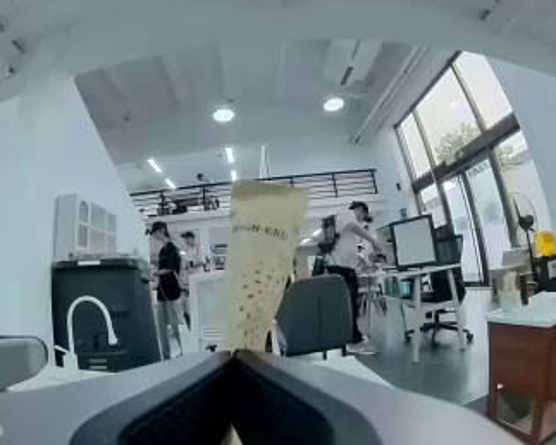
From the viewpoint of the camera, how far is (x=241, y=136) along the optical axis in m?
6.388

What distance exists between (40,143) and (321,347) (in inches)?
78.01

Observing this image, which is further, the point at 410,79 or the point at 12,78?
the point at 410,79

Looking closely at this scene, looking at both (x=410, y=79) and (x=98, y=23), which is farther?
(x=410, y=79)

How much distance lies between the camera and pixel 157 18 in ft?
4.083

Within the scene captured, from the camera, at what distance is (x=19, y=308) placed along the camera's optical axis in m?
0.837

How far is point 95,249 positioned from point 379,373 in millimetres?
3095

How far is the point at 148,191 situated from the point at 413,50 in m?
6.846

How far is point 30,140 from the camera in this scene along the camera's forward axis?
102.5 cm

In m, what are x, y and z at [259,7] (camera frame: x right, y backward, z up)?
(-0.071, -1.324, 1.331)

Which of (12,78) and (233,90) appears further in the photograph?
(233,90)

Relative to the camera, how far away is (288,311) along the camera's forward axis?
4.222ft

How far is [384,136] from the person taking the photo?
6.270 m

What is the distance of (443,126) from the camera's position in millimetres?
4612

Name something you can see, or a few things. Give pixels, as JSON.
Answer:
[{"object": "paper packet", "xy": [262, 251]}]

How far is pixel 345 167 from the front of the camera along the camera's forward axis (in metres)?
6.965

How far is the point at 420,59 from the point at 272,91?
329.4 cm

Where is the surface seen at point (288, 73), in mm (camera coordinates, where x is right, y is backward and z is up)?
(308, -5309, 3324)
